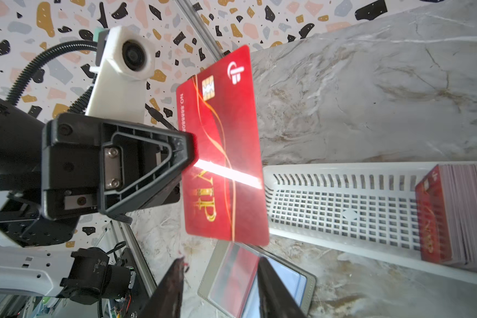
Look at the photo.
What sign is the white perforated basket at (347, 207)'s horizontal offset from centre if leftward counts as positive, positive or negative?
Negative
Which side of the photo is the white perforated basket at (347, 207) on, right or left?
Right
